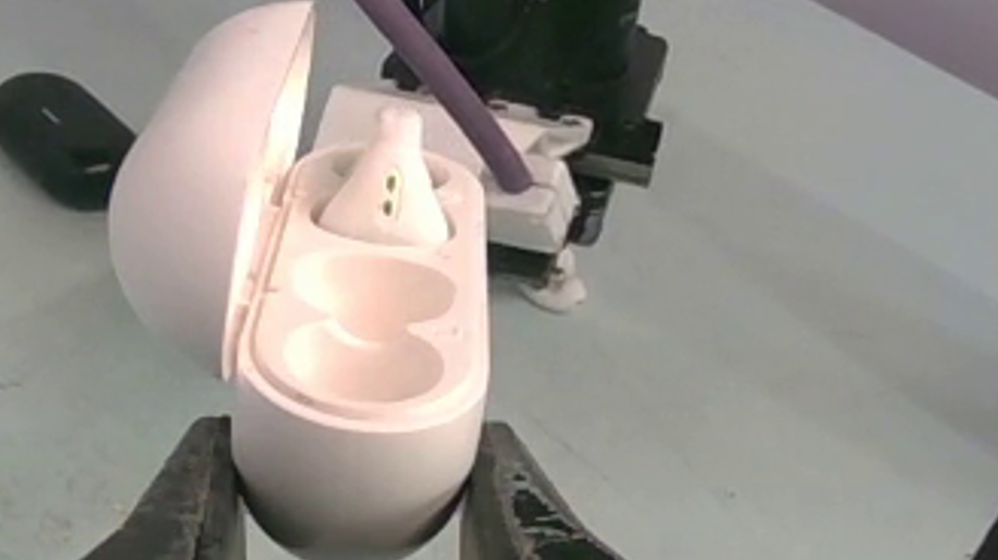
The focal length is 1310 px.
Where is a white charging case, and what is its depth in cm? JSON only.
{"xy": [330, 321], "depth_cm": 12.6}
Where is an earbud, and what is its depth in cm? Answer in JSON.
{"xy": [384, 211], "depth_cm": 14.0}
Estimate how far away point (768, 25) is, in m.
0.718
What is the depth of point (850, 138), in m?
0.639
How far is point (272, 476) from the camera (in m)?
0.121
